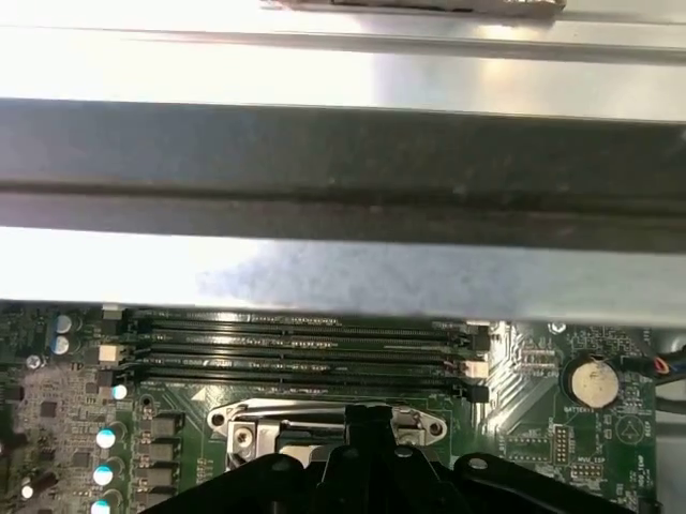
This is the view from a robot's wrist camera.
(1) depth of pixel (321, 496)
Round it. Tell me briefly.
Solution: Close to 9 cm.
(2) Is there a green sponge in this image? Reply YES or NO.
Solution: NO
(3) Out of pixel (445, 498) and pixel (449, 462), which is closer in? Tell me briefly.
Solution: pixel (445, 498)
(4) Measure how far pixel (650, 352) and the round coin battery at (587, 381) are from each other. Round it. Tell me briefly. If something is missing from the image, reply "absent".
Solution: Roughly 3 cm in a straight line.
